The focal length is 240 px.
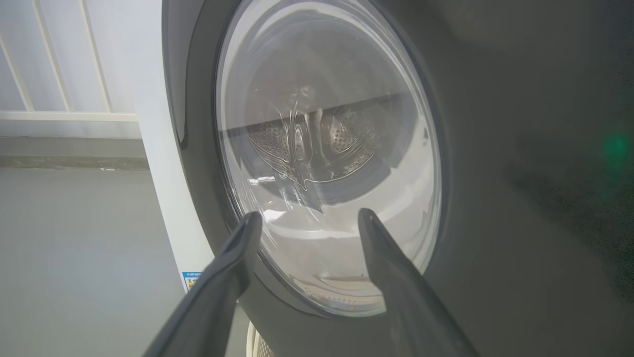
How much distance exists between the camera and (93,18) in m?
0.849

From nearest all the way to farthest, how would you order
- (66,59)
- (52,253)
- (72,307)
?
(72,307) → (52,253) → (66,59)

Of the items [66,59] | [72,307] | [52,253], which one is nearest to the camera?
[72,307]

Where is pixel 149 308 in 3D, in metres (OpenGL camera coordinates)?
(-0.399, -0.321, -0.572)

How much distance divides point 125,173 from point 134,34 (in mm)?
970

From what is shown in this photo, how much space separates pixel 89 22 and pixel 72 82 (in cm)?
25.9

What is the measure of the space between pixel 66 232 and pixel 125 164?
40.5 centimetres

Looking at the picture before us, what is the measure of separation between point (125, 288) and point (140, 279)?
0.124ft

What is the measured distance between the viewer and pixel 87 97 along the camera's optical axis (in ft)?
3.223

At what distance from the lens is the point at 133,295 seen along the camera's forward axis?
1.943ft

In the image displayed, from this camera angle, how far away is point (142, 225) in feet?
2.653

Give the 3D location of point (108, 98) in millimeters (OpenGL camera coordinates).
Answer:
(-873, 316, -1002)

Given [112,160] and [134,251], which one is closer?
[134,251]

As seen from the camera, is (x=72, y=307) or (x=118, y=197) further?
(x=118, y=197)

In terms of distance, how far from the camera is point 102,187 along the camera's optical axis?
37.88 inches

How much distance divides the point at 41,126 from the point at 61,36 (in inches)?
17.95

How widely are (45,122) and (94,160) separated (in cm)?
30.3

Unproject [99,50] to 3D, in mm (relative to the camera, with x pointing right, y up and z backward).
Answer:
(-838, 477, -907)

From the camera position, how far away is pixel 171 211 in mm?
441

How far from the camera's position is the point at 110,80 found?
38.07 inches

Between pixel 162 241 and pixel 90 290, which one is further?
pixel 162 241

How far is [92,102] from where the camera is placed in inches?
39.25

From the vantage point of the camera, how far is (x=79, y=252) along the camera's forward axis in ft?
2.239
